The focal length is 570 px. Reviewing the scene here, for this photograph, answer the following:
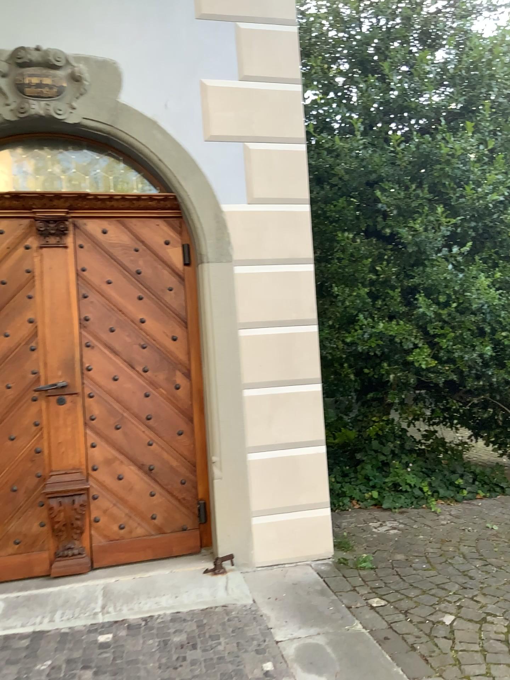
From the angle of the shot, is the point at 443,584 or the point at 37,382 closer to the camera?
the point at 443,584

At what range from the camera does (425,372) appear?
14.3 ft

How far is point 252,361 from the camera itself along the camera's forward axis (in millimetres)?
3400

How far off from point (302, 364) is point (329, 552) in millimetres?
1168

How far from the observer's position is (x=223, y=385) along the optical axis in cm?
333

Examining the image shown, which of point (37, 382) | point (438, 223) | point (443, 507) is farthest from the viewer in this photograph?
point (443, 507)

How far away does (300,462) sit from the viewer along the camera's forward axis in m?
3.42

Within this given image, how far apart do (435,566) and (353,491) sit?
4.66 ft

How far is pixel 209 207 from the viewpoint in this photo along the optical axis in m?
3.37

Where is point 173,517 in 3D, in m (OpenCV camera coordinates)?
(-0.48, 1.11, 3.40)

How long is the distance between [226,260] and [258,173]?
1.95 ft

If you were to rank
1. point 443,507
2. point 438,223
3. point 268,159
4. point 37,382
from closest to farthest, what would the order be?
point 37,382, point 268,159, point 438,223, point 443,507

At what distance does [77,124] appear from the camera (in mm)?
3219

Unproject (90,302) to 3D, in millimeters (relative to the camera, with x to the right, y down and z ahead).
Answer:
(-964, -175, 3355)

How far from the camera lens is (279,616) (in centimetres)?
274

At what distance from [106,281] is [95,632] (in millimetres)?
1853

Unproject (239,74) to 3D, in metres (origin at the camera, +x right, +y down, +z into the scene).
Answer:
(-0.09, -1.58, 3.49)

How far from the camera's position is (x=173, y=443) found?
3.43 metres

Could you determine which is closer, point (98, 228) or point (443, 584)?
point (443, 584)

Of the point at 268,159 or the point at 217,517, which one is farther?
the point at 268,159

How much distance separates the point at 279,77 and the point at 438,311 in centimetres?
193

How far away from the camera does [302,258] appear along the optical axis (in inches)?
138

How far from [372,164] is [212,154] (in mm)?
1233
